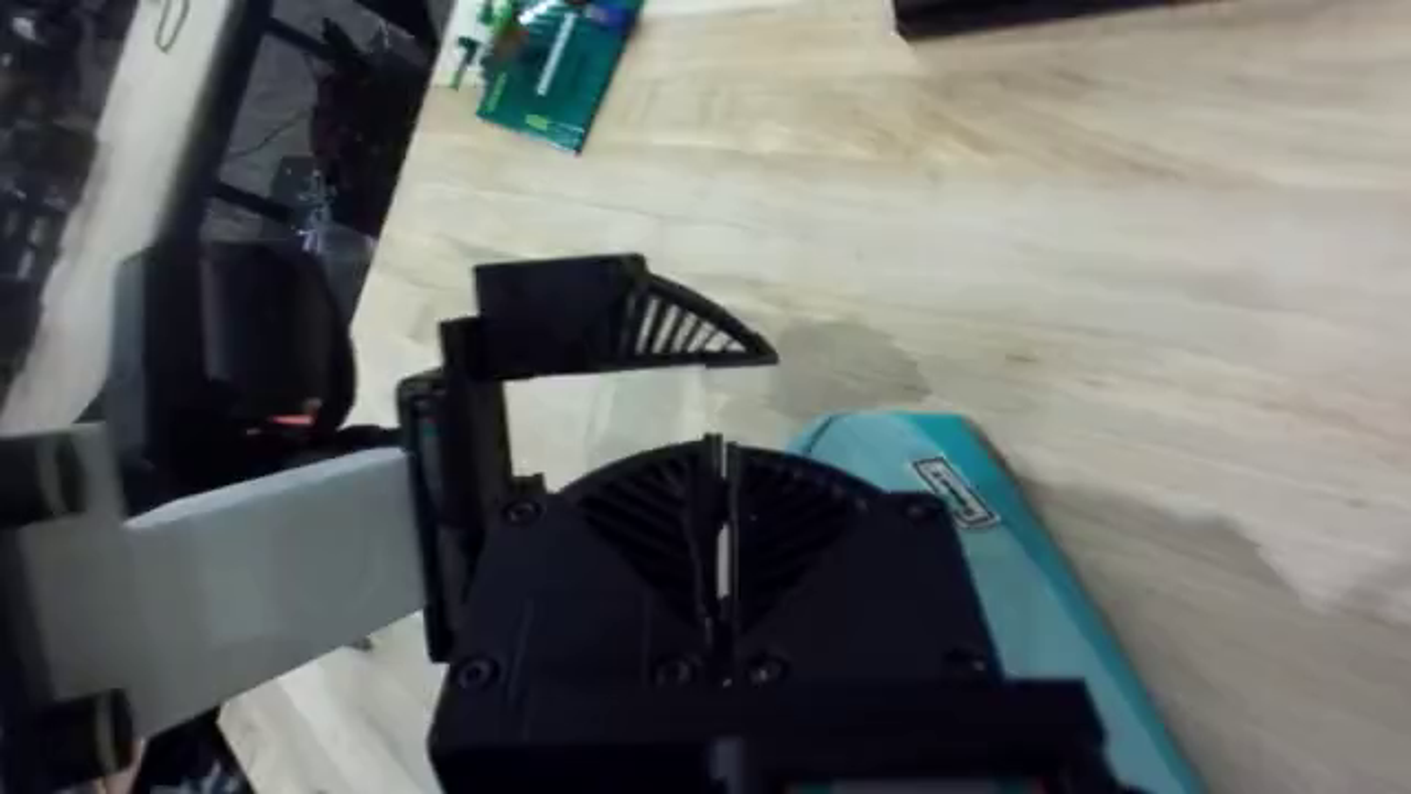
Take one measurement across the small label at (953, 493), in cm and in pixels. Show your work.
True span ≈ 3.3 cm
Edge pixels: (924, 460), (983, 526)
Span in pixels = √((983 − 924)² + (526 − 460)²) = 89 px
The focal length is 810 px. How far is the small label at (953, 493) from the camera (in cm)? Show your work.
Distance from the camera = focal length × true span ÷ span in pixels = 810 × 3.3 ÷ 89 = 30.0 cm
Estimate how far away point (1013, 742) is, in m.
0.100
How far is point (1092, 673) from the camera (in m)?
0.261
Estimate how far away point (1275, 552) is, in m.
0.271
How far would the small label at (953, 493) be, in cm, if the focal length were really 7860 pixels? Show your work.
Distance from the camera = focal length × true span ÷ span in pixels = 7860 × 3.3 ÷ 89 = 291.4 cm
